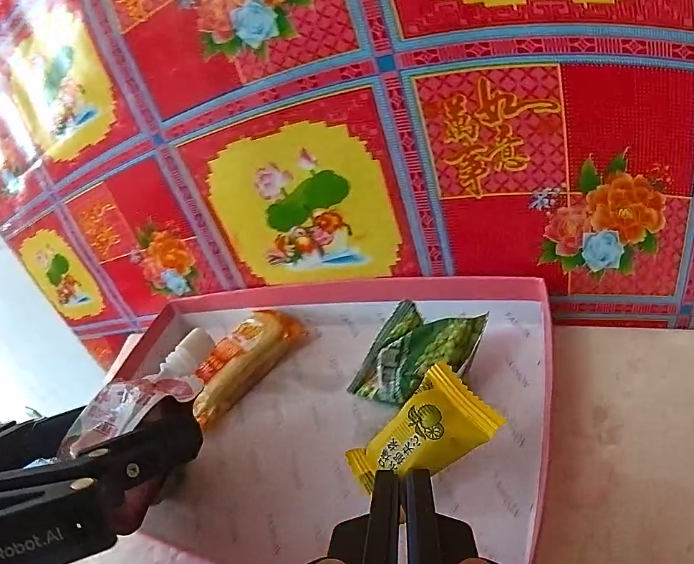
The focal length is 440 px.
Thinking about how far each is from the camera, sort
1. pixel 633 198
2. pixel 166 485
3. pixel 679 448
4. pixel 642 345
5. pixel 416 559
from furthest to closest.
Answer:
pixel 166 485 → pixel 642 345 → pixel 633 198 → pixel 679 448 → pixel 416 559

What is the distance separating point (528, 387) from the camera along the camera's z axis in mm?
203

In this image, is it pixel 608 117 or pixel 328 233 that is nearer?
pixel 608 117

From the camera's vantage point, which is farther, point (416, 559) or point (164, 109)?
point (164, 109)

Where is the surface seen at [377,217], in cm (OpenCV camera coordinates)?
(1.6, -3.6, 24.1)

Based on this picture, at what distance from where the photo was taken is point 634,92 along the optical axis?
149 mm

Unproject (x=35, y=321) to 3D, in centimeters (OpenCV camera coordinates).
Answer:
(-42.4, 2.8, 48.6)

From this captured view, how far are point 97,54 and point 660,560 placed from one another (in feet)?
1.29

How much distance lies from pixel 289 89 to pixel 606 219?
17.0 cm

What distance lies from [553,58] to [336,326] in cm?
20.7

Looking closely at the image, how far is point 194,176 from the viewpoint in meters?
0.26

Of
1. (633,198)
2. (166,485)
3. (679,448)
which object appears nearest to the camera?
(679,448)

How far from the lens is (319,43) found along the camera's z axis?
0.614 ft

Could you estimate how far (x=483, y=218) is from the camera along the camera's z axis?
21.9cm

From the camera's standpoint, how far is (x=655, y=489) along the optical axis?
0.14 meters

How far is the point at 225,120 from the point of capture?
0.23m

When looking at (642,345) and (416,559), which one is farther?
(642,345)

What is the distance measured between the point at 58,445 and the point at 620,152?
0.980 feet

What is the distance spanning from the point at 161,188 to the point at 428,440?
244mm

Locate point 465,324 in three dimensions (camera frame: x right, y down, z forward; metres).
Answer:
(0.056, 0.020, 0.205)

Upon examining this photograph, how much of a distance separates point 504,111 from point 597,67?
0.157 feet

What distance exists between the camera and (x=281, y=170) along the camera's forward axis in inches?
9.49

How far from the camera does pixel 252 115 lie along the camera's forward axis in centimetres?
22.4
